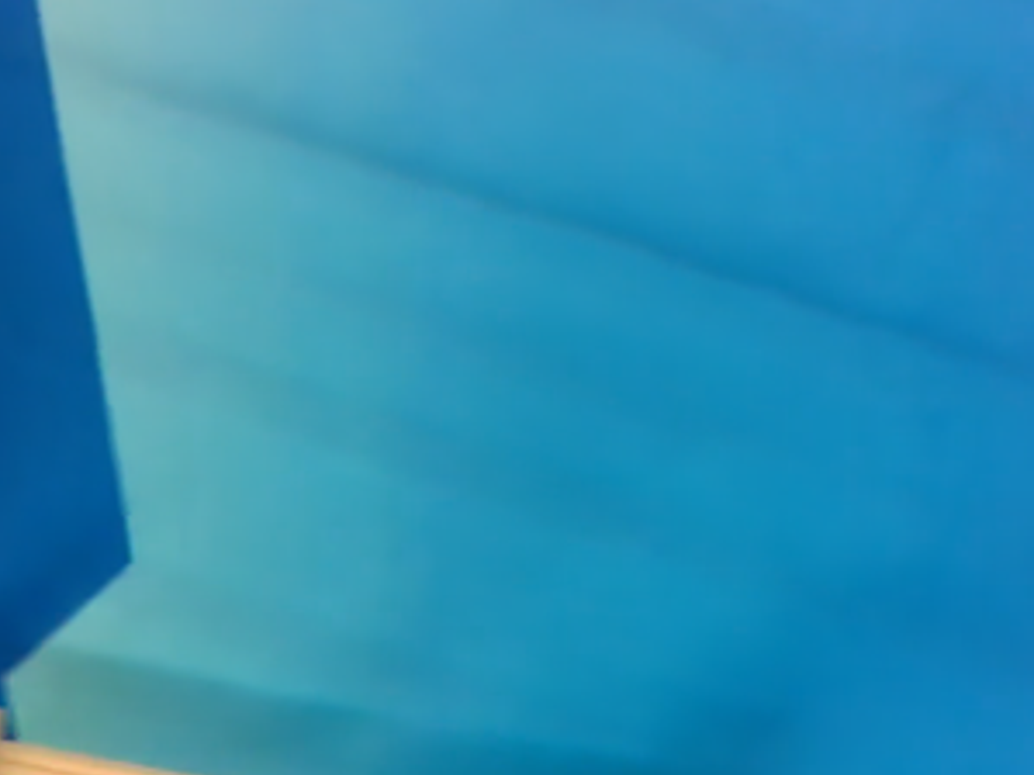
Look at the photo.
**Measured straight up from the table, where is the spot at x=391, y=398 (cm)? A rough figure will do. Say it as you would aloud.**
zero centimetres

